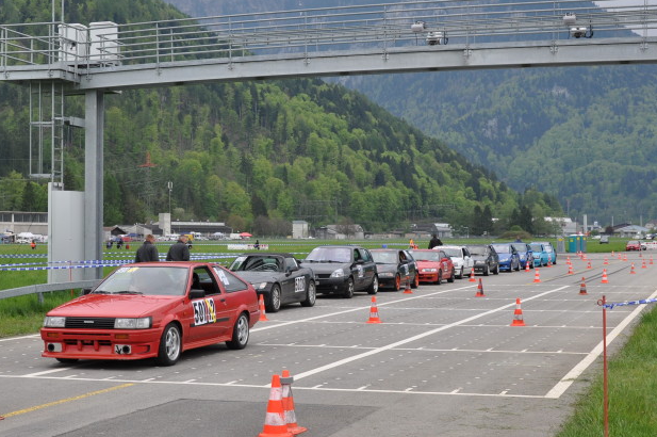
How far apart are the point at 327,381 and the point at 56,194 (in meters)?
15.9

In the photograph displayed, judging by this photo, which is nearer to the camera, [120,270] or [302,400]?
[302,400]

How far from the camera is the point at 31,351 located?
16.4 metres

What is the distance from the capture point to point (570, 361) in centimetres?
1515

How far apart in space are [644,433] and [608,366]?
531 centimetres

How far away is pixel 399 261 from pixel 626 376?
72.7ft

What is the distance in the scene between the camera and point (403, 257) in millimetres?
35287

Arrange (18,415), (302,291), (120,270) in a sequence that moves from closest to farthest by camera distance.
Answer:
(18,415) → (120,270) → (302,291)

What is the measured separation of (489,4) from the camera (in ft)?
86.0

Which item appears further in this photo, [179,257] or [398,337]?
[179,257]

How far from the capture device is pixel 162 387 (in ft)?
41.3

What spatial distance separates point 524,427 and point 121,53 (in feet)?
70.4

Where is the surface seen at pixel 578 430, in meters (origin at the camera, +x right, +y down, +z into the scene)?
(2.18, 1.84, 9.15)

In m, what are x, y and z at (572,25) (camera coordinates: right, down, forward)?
(6.09, -4.83, 26.24)

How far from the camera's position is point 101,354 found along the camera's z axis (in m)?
14.1

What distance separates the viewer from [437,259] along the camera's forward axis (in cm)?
4061

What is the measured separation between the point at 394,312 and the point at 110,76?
10036mm

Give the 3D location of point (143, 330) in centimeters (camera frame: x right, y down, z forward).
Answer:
(-251, 152, 1407)

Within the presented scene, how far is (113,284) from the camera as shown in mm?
15822

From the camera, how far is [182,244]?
23255 millimetres

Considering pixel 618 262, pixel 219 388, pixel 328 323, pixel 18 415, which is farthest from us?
pixel 618 262

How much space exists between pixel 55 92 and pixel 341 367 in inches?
655

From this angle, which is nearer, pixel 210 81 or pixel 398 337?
pixel 398 337
